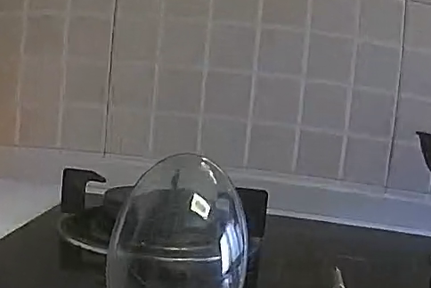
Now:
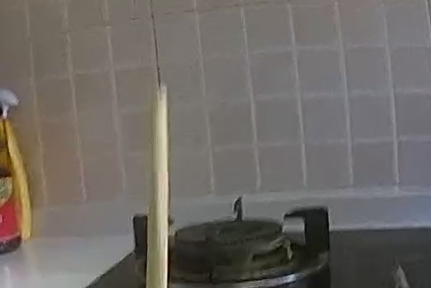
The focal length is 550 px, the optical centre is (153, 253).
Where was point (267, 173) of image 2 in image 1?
[208, 145]
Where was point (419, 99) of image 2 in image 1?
[377, 99]
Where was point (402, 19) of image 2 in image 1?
[376, 16]
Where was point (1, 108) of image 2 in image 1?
out of view
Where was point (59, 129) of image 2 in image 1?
[2, 68]
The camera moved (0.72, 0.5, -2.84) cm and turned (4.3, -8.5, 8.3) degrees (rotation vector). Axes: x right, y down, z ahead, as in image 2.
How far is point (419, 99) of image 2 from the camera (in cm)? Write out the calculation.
Match in image 1: (377, 99)
Lens distortion: too large to triangulate
Depth: about 75.9 cm
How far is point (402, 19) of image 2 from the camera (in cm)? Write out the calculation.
Match in image 1: (376, 16)
Lens distortion: too large to triangulate
Depth: about 73.6 cm
